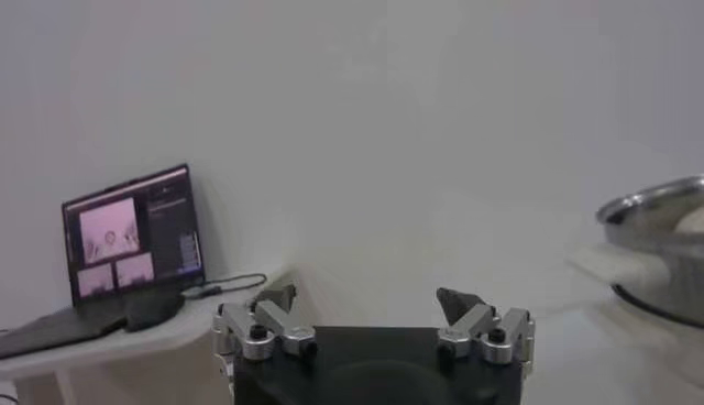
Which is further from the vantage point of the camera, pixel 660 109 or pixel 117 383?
pixel 117 383

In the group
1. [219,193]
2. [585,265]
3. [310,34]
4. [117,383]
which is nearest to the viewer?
[585,265]

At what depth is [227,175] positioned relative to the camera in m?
0.777

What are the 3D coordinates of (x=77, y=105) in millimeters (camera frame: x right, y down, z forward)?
(-664, -237, 861)

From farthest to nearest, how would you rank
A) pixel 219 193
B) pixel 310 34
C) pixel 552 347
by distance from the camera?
pixel 219 193
pixel 310 34
pixel 552 347

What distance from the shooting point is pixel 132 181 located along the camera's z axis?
2.650ft

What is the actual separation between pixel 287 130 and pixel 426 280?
0.405m

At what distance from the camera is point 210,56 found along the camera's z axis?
0.773 m

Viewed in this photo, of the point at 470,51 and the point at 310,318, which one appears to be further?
the point at 310,318

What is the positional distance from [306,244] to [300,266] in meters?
0.048

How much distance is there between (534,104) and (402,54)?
252 millimetres

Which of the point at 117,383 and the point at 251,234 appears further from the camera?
the point at 117,383

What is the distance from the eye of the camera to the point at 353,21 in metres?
0.695

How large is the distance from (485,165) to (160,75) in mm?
723

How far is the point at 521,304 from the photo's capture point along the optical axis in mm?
658

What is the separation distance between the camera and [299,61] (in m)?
0.726

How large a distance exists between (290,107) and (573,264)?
578 mm

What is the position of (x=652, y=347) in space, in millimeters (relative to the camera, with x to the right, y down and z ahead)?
(245, 117, 293)

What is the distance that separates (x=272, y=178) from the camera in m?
0.753

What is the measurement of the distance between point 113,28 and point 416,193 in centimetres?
78.6

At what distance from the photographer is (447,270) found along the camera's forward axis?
68.2cm

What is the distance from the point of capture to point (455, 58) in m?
0.654

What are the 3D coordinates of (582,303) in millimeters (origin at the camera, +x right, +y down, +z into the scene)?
(404, 175, 633)
